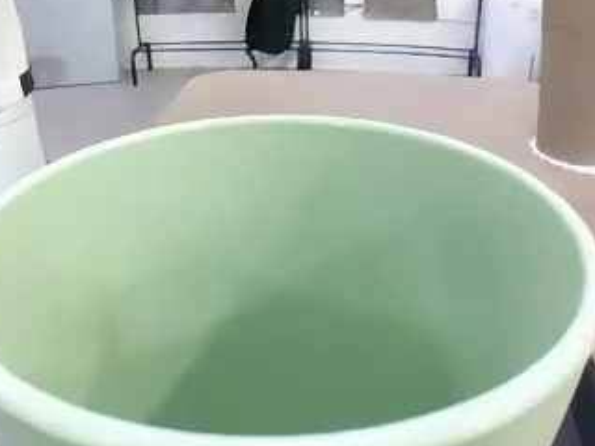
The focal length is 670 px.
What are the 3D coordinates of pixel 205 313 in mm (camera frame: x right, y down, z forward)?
(-17, 17, 124)

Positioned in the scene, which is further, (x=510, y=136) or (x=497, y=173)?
(x=510, y=136)

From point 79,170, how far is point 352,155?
1.79 inches

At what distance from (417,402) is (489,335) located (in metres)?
0.025

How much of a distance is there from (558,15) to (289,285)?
45.6cm

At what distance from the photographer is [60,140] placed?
311.5cm

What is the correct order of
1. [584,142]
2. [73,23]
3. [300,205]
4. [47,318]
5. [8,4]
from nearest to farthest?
[47,318] → [300,205] → [584,142] → [8,4] → [73,23]

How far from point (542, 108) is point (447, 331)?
0.487 m

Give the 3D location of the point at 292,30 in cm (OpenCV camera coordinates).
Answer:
(-2.1, -111.0, 378.3)

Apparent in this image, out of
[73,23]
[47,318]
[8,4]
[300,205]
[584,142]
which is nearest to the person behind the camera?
[47,318]

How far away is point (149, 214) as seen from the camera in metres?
0.112

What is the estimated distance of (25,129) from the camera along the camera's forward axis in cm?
63.5

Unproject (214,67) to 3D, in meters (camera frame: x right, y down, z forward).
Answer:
(-0.509, -0.979, 4.139)

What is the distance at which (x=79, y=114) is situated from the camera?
11.283 feet

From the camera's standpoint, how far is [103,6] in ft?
12.448

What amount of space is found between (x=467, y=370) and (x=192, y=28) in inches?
163.47

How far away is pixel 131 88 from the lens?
3.858 m

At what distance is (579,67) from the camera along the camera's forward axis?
49.6 centimetres

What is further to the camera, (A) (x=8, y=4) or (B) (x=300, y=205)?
(A) (x=8, y=4)

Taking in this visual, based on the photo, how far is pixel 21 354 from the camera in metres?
0.088

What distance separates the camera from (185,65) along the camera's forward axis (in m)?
4.140

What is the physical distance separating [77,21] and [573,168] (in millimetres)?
3852
